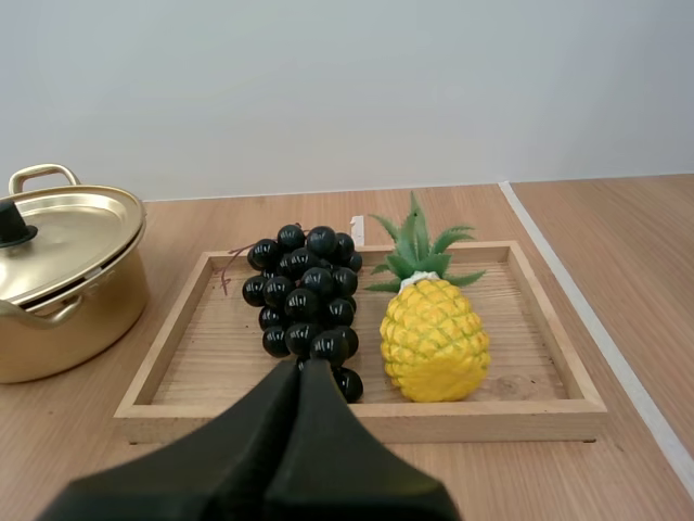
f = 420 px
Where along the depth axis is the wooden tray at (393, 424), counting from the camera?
22.3 cm.
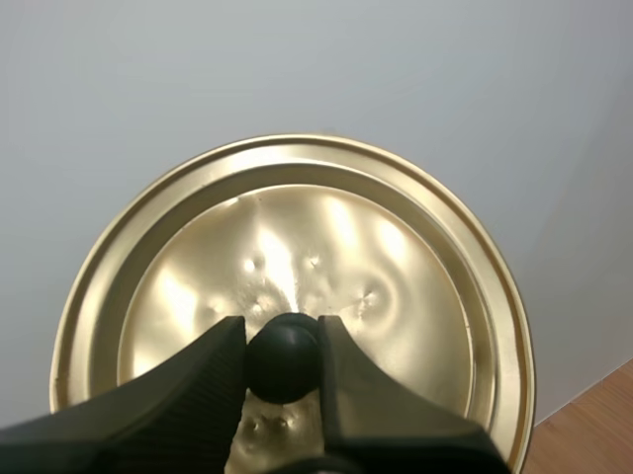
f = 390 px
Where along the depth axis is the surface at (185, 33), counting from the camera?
26.7 cm.
